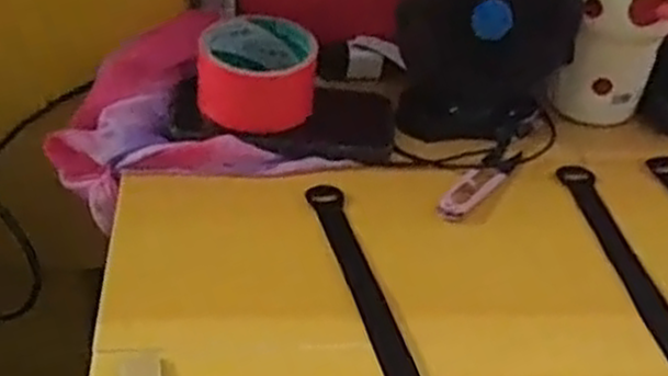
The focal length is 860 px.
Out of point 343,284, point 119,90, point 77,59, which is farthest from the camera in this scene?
point 77,59

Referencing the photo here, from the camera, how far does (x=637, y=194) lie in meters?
0.624

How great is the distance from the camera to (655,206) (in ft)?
2.012

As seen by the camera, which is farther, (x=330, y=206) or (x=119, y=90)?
(x=119, y=90)

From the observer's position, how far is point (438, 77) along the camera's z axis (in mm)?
648

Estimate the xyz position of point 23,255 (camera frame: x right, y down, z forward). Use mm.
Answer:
(-253, 55, 688)

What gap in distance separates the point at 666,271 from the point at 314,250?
0.228 metres

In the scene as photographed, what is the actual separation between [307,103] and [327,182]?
0.075 metres

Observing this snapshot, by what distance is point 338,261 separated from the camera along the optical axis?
547mm

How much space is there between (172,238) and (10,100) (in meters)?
0.265

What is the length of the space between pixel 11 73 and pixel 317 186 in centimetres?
30.3

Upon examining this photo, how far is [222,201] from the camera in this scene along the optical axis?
0.591 metres

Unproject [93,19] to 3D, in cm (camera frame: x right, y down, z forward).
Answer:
(-20.5, -14.3, 73.4)

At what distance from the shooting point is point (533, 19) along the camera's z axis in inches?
25.38

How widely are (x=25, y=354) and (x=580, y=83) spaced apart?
25.25 inches

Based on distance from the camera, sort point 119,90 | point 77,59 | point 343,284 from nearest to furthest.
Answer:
point 343,284, point 119,90, point 77,59

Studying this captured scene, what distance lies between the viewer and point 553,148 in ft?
2.176

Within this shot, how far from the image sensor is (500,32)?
0.621 meters

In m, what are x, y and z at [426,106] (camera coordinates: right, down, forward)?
(0.069, -0.061, 0.657)

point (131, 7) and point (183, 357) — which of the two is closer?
point (183, 357)

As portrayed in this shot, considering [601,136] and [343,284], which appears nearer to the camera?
[343,284]

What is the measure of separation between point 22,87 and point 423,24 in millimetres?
345

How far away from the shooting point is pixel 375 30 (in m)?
0.708
